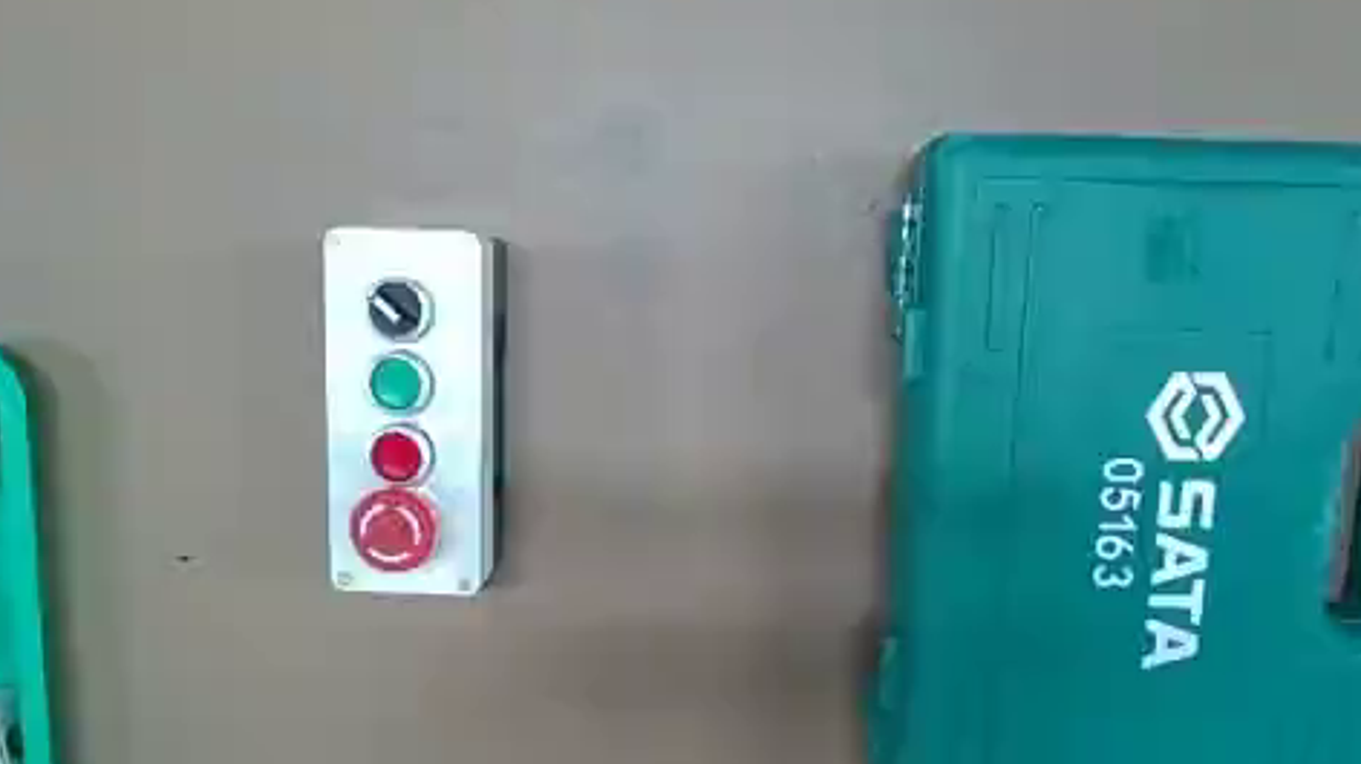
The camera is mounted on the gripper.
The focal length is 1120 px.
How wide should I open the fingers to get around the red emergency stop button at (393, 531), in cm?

3.9 centimeters

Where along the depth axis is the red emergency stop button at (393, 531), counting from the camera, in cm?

50.7 centimeters

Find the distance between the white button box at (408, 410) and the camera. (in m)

0.508 meters

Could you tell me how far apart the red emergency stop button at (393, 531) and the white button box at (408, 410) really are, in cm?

5.6 centimeters

